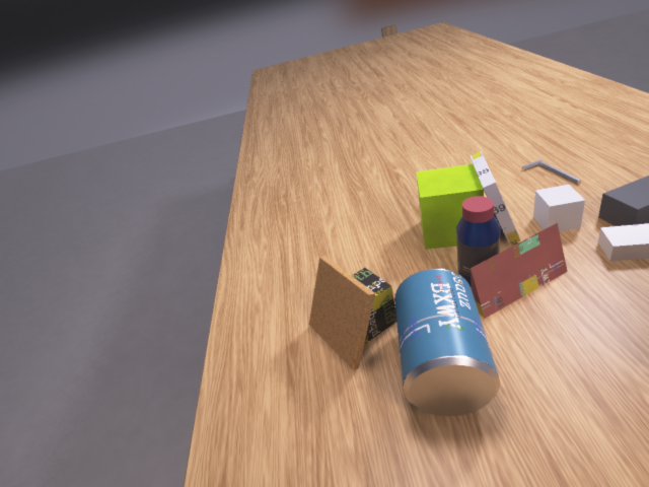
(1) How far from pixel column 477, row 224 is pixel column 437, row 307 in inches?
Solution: 4.6 inches
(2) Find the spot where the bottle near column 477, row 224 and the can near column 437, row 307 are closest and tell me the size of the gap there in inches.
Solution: 1.8 inches
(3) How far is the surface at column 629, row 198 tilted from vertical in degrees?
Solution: 89 deg
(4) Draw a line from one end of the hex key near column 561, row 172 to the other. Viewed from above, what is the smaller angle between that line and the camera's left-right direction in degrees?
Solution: 73 deg
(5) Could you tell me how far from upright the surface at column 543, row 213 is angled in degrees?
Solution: 0 deg
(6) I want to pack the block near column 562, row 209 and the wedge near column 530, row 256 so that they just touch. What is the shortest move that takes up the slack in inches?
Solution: 2.2 inches
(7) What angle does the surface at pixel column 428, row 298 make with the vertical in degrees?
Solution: 79 deg
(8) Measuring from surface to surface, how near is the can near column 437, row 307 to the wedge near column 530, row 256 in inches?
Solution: 0.5 inches
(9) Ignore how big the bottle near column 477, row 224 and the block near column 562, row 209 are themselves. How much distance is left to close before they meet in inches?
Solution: 3.5 inches
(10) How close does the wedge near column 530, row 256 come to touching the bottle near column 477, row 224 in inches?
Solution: 0.5 inches
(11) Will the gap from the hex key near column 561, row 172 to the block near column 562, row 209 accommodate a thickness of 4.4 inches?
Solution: no
